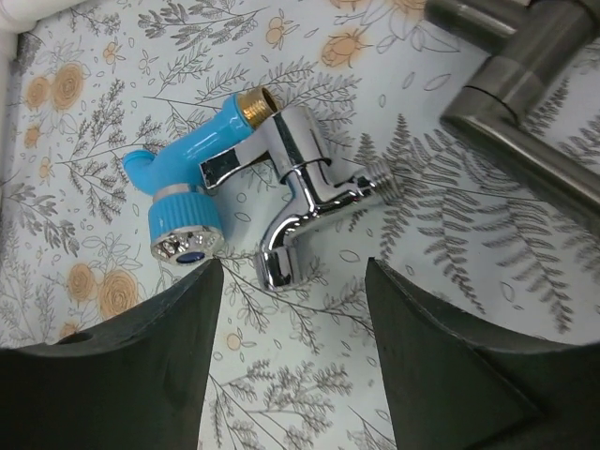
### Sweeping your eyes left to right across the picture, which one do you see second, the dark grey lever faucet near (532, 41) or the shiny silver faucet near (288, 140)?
The dark grey lever faucet

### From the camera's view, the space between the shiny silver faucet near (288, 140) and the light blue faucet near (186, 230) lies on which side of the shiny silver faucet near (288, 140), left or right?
Left

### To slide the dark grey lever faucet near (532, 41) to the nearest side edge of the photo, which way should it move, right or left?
Right

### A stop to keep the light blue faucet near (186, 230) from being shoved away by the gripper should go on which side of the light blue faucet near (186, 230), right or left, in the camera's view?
Left

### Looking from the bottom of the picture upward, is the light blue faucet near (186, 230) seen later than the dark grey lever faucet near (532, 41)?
No

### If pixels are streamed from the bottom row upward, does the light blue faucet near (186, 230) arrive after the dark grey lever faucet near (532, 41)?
No

